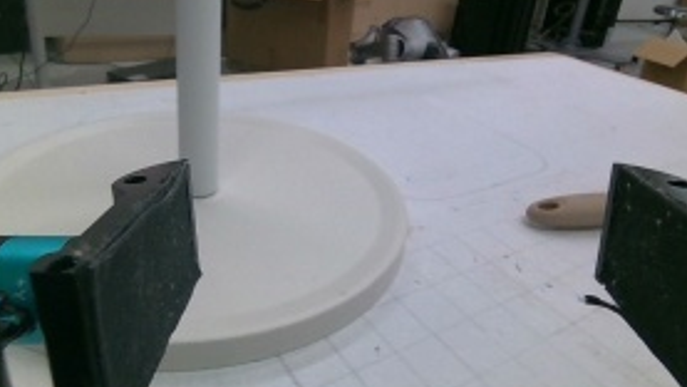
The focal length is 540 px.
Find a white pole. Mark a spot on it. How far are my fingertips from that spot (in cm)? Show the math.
Where the fingertips would meet: at (390, 201), depth ≈ 11.4 cm
White pole: at (192, 102), depth ≈ 24.3 cm
Forward = object depth − fingertip depth = 24.3 − 11.4 = 12.9 cm
Right of the fingertips ≈ -7.8 cm
Down from the fingertips ≈ -3.6 cm
Straight-line distance = √(forward² + right² + down²) = √(12.9² + (-7.8)² + (-3.6)²) = 15.5 cm
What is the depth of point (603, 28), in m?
3.649
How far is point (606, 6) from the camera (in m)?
3.584
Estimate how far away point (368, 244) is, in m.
0.245
